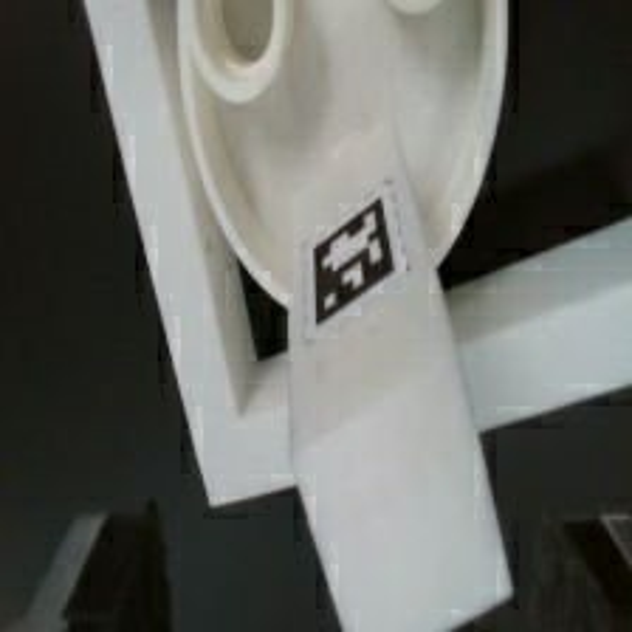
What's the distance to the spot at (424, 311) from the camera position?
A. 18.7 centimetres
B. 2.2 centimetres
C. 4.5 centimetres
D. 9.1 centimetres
D.
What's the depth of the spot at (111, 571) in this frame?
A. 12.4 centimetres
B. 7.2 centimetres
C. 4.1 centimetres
B.
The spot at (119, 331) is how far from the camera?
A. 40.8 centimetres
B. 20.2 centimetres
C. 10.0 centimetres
B.
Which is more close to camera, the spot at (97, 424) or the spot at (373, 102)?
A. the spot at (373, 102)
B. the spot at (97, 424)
A.
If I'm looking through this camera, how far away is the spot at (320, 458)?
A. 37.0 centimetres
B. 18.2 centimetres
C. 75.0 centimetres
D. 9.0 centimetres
D.
